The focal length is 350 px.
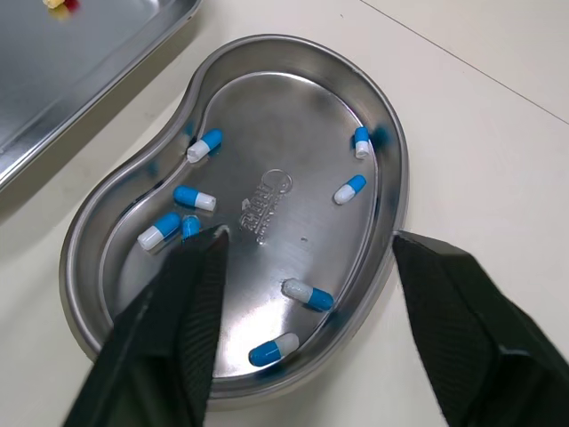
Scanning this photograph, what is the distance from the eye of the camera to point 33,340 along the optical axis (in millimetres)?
128

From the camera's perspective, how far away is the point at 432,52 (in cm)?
24.7

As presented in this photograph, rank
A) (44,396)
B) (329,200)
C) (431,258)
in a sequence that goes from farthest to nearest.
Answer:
(329,200), (44,396), (431,258)

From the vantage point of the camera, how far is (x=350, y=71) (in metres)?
0.19

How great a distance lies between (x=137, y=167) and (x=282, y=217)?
0.07 meters

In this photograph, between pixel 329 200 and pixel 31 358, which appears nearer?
pixel 31 358

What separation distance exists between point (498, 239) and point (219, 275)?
16.7 cm

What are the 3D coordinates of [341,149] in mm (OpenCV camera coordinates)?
(31, -36, 191)

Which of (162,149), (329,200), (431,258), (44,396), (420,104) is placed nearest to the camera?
(431,258)

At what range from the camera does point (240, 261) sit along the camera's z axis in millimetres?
157

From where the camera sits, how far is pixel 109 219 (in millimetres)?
142

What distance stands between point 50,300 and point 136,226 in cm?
4.3

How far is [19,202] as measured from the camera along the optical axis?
0.476 ft

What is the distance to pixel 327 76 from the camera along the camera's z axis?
19.8 cm

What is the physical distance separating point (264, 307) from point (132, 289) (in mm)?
55

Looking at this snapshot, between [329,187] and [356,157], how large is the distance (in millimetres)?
24

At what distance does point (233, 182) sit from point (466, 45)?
0.21 m

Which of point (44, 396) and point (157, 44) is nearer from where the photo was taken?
point (44, 396)

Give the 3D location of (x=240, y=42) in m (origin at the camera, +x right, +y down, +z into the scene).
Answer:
(-0.024, -0.092, 0.183)

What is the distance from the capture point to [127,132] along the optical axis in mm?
168

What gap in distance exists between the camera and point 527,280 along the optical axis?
0.605 ft

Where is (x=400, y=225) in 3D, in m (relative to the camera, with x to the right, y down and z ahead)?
(0.054, 0.005, 0.164)

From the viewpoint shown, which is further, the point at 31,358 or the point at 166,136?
the point at 166,136
